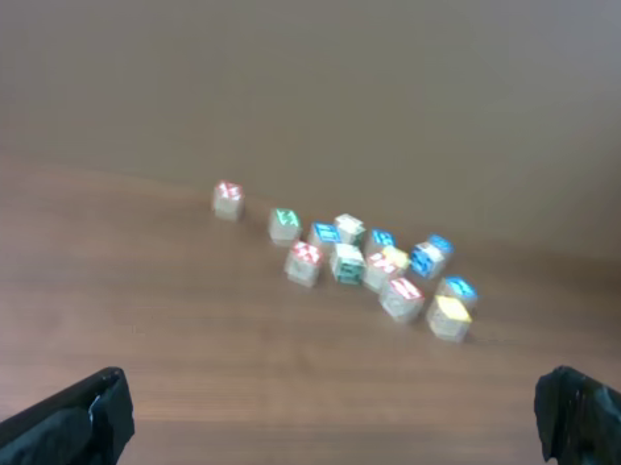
Is the yellow block @ 452,308 left or right of the robot hand?
=> Going by the photo, right.
How far ahead of your fingertips is the yellow block @ 452,308, counting only the way the gripper faces?
=> 12.2 inches from the fingertips.
